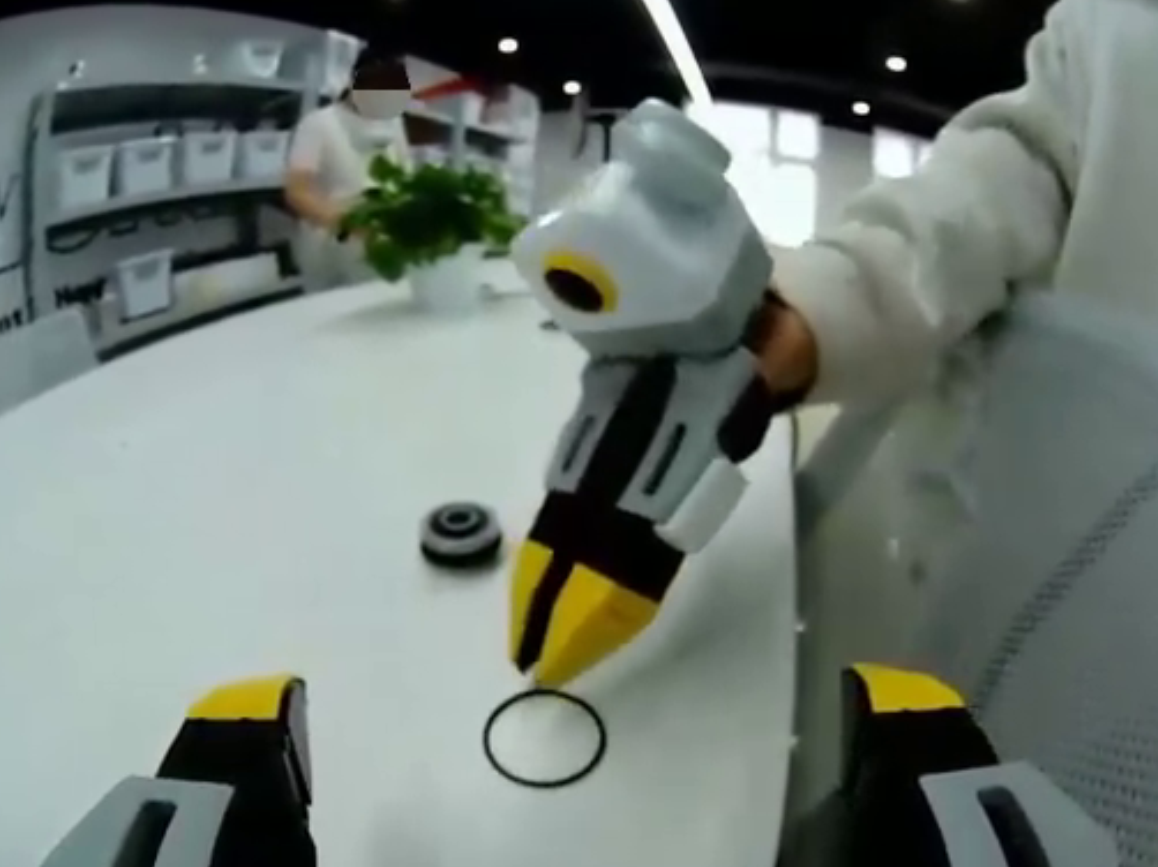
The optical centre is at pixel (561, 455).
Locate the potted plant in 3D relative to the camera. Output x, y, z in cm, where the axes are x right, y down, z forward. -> (-24.1, -40.2, 76.3)
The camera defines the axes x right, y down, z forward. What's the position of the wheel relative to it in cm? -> (-5.3, 4.1, 23.9)
